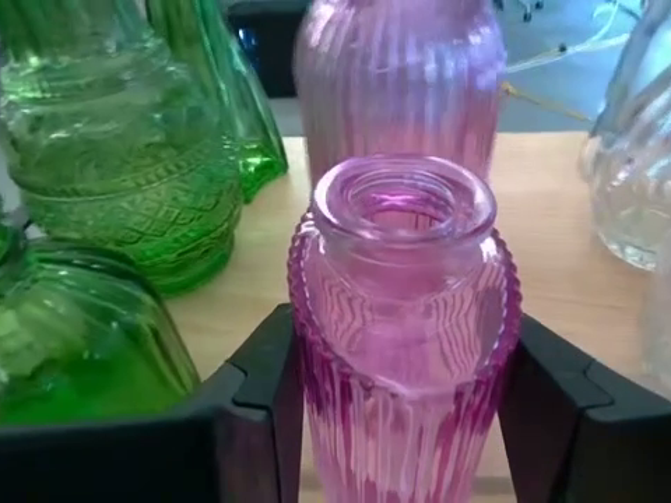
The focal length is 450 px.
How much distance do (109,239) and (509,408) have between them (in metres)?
0.129

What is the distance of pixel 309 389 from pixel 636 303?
0.454ft

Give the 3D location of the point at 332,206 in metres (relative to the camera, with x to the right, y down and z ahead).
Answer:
(-0.001, -0.009, 0.089)

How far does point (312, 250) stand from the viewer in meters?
0.090

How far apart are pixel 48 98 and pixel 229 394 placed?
4.45 inches

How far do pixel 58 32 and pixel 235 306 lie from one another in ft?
0.323

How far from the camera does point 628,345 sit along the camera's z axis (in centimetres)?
14.2

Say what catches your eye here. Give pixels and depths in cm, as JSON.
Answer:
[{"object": "pink vase", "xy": [404, 302], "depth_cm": 8.3}]

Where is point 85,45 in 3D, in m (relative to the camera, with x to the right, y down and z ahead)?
(-0.069, -0.057, 0.129)

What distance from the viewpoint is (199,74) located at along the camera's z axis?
0.191m

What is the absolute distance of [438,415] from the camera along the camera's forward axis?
0.079 m

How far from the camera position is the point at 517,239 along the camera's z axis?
7.21 inches

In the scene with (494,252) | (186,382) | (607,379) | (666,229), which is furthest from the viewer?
(666,229)

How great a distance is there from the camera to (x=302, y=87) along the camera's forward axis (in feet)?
0.448

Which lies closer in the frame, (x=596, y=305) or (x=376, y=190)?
(x=376, y=190)

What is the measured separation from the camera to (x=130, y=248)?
0.154m

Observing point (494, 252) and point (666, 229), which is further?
point (666, 229)

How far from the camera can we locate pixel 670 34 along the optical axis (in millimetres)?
152
